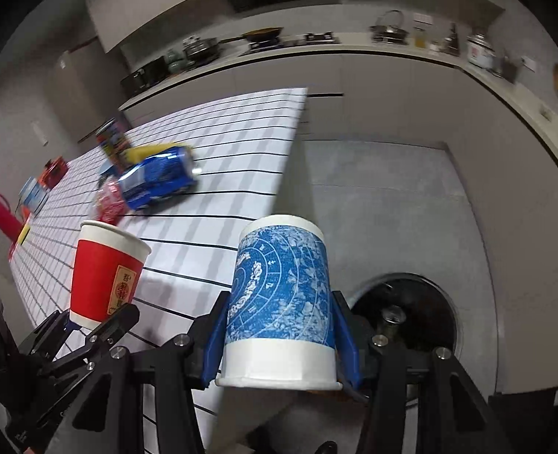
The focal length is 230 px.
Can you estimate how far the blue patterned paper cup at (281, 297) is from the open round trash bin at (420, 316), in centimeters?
46 centimeters
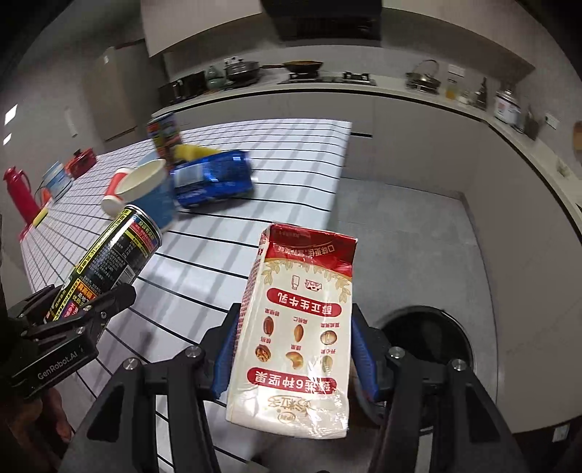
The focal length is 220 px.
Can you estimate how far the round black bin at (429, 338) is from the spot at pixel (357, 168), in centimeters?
158 centimeters
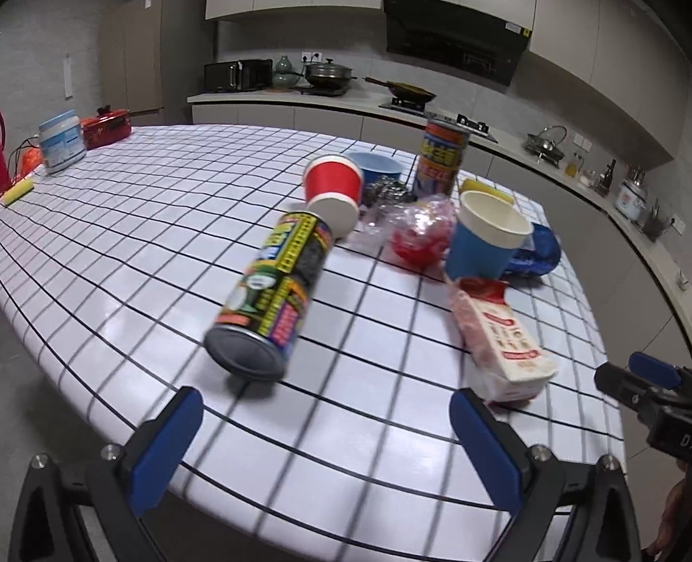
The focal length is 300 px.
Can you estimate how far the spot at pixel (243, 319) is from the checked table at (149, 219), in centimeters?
26 centimeters
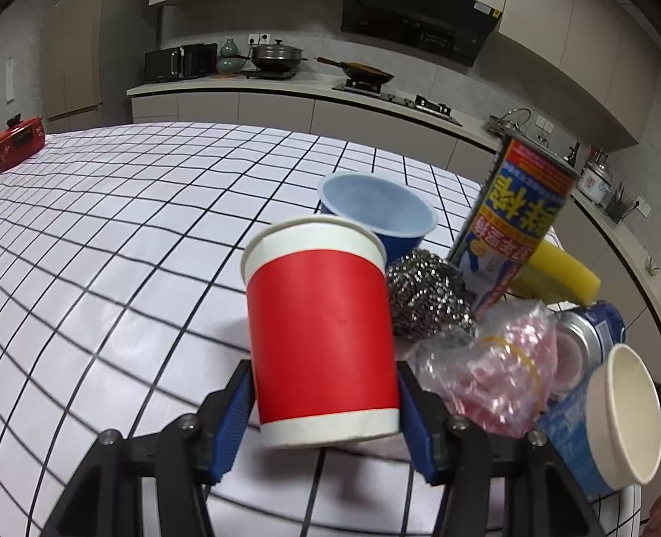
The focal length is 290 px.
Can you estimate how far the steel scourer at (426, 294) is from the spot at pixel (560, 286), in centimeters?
12 centimeters
